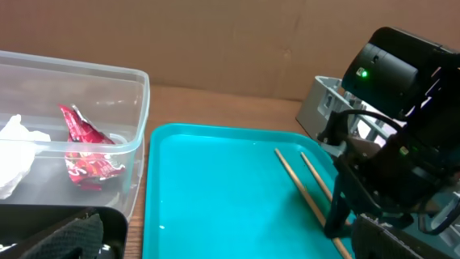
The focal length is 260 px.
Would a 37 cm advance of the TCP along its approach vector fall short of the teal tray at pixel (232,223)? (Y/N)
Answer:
N.
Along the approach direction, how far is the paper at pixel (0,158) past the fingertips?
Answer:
11 cm.
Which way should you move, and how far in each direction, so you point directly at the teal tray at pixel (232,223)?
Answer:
0 cm to the right, 16 cm down.
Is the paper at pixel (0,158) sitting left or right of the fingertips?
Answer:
Left.
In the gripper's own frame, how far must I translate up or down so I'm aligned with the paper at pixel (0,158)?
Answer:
4 cm down.
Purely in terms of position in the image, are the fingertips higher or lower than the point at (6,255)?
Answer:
Higher.
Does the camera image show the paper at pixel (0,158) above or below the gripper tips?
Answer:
Above.
